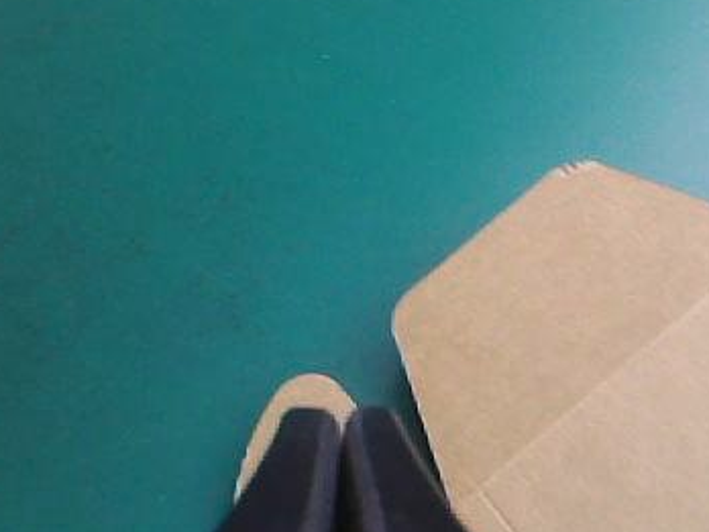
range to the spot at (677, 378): 0.378 metres.
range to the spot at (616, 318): 0.402 metres.
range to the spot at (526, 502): 0.373 metres.
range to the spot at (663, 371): 0.381 metres.
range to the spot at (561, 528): 0.365 metres.
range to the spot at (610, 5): 0.633 metres.
